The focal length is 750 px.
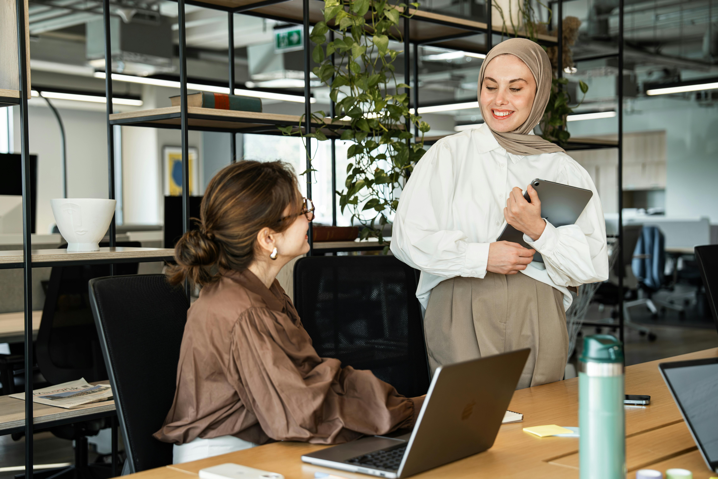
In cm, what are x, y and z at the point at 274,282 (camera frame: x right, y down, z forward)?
(-17, 9, 149)

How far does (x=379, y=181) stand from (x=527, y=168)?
3.75 feet

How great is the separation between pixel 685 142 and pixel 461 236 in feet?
39.5

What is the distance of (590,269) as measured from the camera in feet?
5.65

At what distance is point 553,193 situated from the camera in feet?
5.57

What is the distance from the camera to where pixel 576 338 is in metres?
5.31

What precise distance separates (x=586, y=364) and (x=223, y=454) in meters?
0.62

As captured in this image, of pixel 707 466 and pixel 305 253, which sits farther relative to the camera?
pixel 305 253

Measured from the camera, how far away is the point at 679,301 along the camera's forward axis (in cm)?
948

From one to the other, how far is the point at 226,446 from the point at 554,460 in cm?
55

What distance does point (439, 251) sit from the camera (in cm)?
171

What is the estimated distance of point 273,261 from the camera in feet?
4.69

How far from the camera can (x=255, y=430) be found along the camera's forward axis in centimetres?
131

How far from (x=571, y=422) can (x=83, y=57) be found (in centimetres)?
861

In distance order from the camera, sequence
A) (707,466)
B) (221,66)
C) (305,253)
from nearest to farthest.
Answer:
(707,466) → (305,253) → (221,66)

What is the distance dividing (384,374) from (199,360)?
2.16 feet

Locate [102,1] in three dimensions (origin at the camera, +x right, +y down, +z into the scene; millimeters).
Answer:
(-1962, -1819, 5711)

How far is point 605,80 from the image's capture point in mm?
10836

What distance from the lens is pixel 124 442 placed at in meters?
1.36

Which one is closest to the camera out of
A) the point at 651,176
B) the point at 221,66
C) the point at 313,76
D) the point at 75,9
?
the point at 75,9

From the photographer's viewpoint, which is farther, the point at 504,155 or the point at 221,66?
the point at 221,66

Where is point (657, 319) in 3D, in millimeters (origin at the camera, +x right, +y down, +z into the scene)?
(3332, 895, 8344)

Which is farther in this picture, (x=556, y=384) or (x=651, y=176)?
(x=651, y=176)
